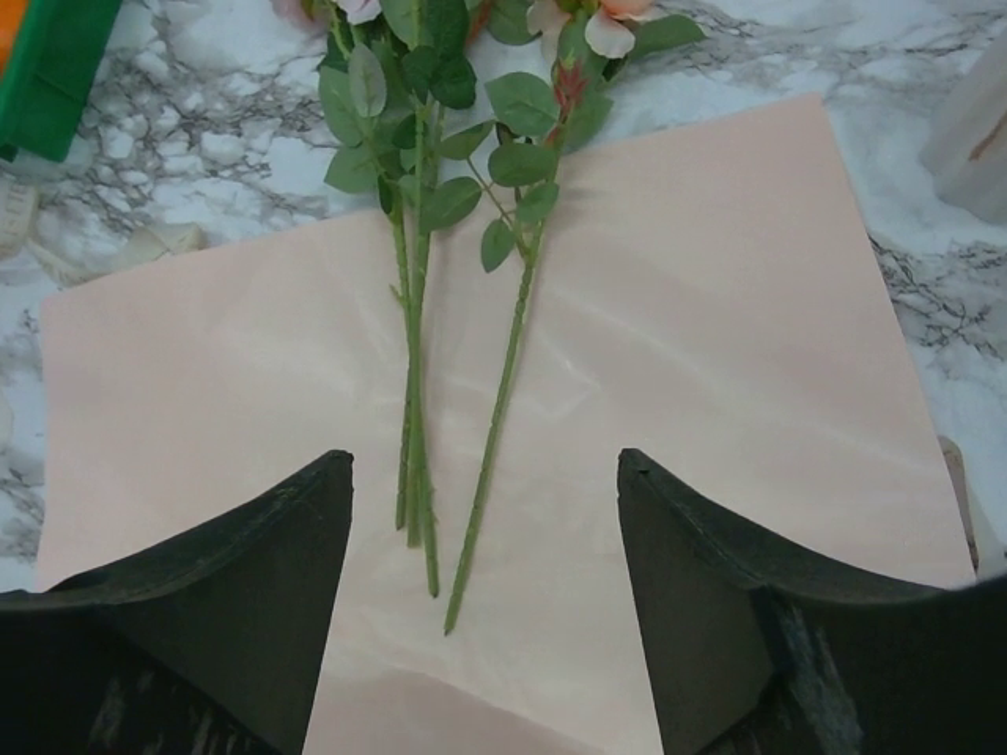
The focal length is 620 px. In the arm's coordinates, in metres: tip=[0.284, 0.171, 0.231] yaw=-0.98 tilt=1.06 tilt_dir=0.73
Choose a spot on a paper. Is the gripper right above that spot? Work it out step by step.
Paper: at (715, 329)
Spot straight below the gripper: (585, 477)
Offset right in the image ≈ 0.076 m
Offset up in the image ≈ 0.081 m
Image right, in the arm's axes = (cos(yaw), sin(yaw)) = (cos(-0.98), sin(-0.98)) = (0.557, -0.830)
Image up, in the arm's axes = (-sin(yaw), cos(yaw)) = (0.830, 0.557)
Move = offset right · image right + offset up · image up = 0.076 · (0.557, -0.830) + 0.081 · (0.830, 0.557) = (0.110, -0.018) m
Target = tip + move = (0.284, 0.171) + (0.110, -0.018) = (0.394, 0.153) m
Distance to move = √(0.110² + (-0.018)²) = 0.111 m
Lined up (within 0.02 m)? 0.111 ≥ 0.02, so no
